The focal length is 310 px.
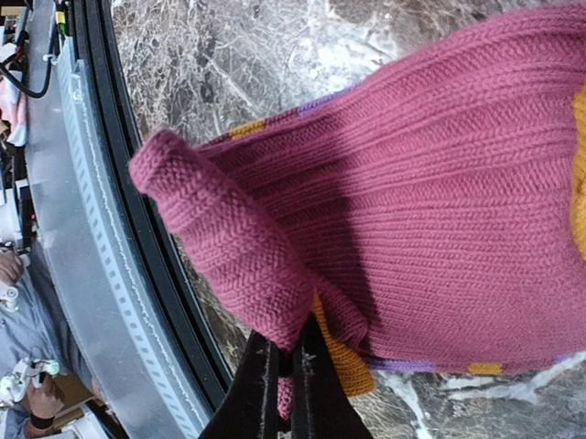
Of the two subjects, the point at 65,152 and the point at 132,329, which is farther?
the point at 65,152

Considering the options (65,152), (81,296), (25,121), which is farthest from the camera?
(25,121)

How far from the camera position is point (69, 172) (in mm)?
252

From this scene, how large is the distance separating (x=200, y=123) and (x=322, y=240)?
0.244 feet

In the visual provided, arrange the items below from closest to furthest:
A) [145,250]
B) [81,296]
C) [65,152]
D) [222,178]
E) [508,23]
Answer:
[508,23] → [222,178] → [145,250] → [65,152] → [81,296]

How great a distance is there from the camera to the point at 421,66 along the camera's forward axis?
53 millimetres

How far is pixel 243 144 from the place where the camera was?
0.081 metres

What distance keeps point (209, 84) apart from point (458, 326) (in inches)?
4.61

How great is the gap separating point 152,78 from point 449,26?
0.135 meters

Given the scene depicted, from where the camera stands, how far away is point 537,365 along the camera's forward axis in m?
0.054

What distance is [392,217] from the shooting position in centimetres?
6.9

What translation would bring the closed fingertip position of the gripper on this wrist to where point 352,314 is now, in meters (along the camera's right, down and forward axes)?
(0.017, -0.005, 0.000)

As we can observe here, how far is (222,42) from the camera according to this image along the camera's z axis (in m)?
0.105

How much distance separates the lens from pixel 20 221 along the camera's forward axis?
1.906 feet

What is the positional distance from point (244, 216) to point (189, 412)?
8.27 inches

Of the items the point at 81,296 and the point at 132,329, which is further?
the point at 81,296

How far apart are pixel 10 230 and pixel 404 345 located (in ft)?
3.166

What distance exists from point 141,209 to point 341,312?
136mm

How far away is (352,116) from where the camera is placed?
0.226ft

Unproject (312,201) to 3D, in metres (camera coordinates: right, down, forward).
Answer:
(0.008, -0.005, 0.082)

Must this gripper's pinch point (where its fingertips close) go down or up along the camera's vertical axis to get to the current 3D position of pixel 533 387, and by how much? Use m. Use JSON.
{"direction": "down", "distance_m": 0.019}

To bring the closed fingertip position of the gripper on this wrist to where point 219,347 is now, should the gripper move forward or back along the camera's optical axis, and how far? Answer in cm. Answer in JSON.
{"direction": "forward", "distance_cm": 7.2}

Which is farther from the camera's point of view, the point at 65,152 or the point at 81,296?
the point at 81,296

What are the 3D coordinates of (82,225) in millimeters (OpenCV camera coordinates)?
(-186, 5, 250)

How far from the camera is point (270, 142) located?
0.080 m

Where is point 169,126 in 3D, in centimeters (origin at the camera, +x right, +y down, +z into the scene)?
(-5.3, -4.4, 13.6)

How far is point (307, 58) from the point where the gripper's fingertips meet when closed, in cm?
8.0
